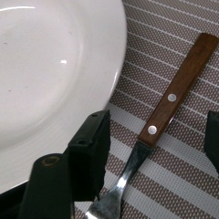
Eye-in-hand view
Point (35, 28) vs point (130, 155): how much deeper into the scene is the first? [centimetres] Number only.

5.2

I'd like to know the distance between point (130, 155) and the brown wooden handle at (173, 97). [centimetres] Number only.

5.3

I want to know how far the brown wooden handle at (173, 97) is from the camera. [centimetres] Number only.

13.9

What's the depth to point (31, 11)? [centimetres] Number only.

20.0

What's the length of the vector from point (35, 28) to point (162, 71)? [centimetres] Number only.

12.7

